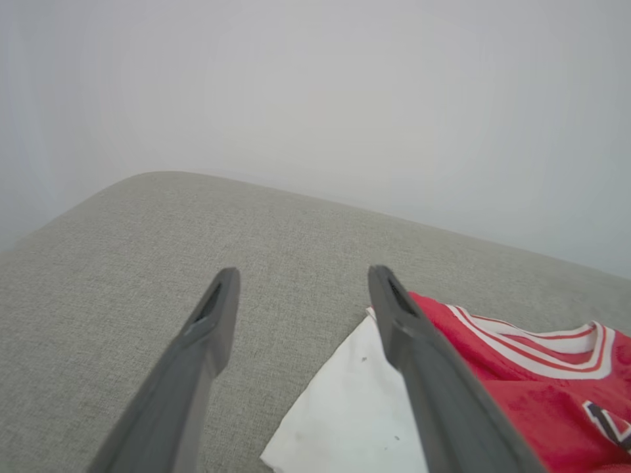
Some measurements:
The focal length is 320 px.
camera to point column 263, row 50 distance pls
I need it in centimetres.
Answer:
48.1 cm
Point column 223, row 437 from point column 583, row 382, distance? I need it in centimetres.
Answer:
24.6 cm
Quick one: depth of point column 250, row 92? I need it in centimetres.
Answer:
51.7 cm
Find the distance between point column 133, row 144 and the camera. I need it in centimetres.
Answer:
58.5 cm
